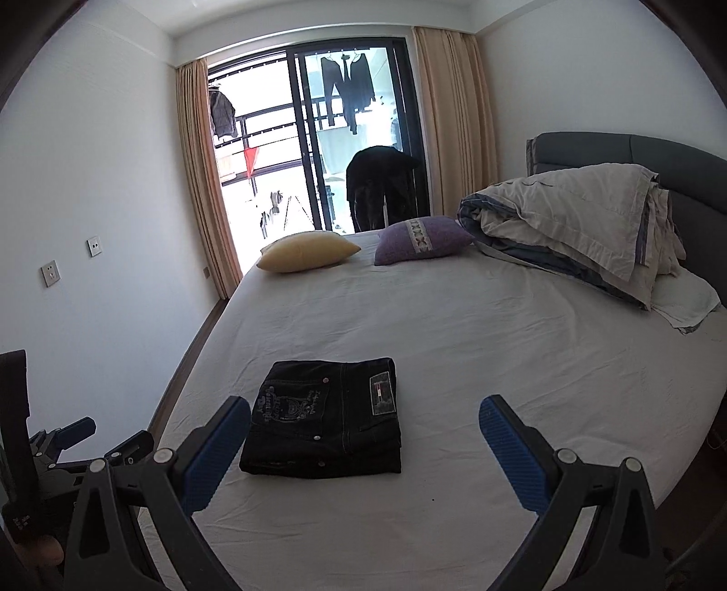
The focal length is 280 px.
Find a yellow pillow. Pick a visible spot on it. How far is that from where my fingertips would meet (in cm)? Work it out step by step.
Where the fingertips would meet: pixel (364, 389), depth ≈ 12.9 cm
Yellow pillow: pixel (314, 249), depth ≈ 110.2 cm
Ahead = object depth − fingertip depth = 110.2 − 12.9 = 97.3 cm
Right of the fingertips ≈ -19.5 cm
Down from the fingertips ≈ -29.4 cm
Total distance = √(ahead² + right² + down²) = √(97.3² + (-19.5)² + (-29.4)²) = 103.5 cm
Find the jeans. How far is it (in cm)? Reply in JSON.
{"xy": [324, 419], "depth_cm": 41.3}
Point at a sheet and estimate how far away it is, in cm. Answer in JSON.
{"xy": [594, 370], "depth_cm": 44.5}
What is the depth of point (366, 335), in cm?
67.0
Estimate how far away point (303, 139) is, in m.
2.389
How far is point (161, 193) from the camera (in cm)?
166.8
